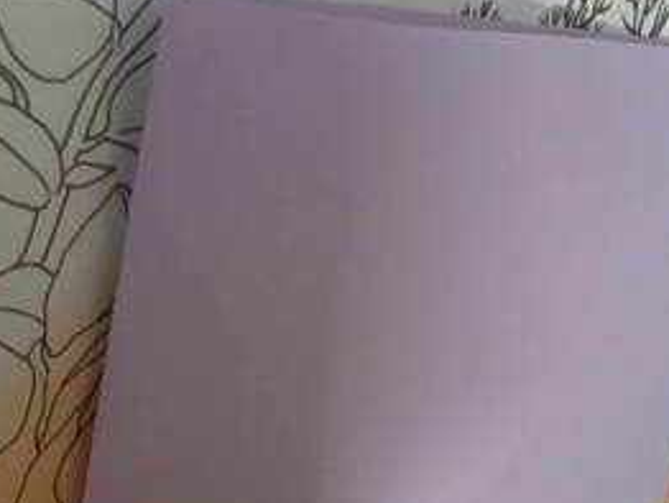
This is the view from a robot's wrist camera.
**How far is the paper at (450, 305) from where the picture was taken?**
Roughly 96 millimeters.

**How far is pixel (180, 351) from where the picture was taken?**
Roughly 76 millimeters.

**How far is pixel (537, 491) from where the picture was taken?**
Roughly 123 millimeters.

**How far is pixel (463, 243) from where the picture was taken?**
Roughly 93 millimeters.

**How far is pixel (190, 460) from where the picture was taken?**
Roughly 81 millimeters.

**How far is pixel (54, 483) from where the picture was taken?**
Roughly 74 millimeters.

